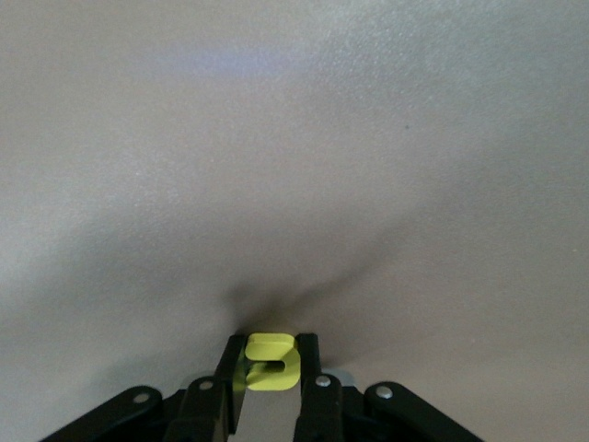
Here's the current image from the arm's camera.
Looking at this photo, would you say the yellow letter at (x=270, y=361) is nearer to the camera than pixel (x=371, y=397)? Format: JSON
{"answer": false}

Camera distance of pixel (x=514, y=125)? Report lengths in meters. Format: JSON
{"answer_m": 0.134}

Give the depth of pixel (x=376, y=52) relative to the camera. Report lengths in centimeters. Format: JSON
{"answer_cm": 13.0}

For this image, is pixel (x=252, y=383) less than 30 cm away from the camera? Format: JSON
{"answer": true}

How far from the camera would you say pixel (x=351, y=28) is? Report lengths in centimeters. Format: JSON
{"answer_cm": 12.9}

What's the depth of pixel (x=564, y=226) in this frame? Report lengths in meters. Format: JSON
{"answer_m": 0.142}

